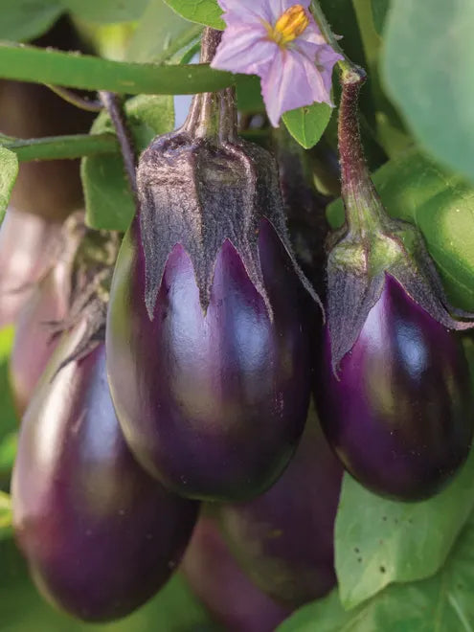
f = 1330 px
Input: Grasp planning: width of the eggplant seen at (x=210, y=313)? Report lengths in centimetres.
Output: 6.0 centimetres
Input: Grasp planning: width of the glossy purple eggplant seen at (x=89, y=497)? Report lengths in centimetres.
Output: 6.8 centimetres
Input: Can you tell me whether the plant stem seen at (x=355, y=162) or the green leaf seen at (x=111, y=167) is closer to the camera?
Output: the plant stem
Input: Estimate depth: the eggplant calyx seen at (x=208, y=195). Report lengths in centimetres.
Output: 41.6 centimetres
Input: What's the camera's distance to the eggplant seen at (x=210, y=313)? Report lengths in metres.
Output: 0.404 metres
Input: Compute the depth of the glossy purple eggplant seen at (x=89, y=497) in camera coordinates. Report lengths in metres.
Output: 0.493 metres
